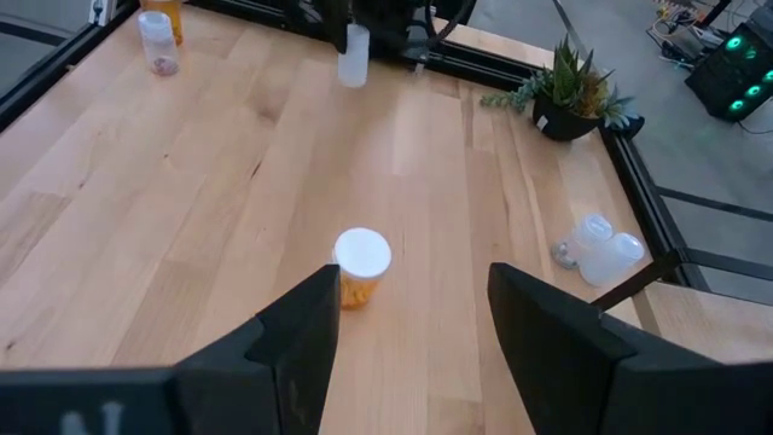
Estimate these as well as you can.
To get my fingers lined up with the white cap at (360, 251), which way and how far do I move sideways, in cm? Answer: left 3.0
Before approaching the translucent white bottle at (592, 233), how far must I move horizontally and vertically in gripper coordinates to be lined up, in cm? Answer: right 20.1 / down 10.2
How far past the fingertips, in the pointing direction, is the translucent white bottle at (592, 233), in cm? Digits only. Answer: 26.9
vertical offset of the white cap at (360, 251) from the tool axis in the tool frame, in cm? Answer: down 7.8
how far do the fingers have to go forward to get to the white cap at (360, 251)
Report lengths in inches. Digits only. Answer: 7.0
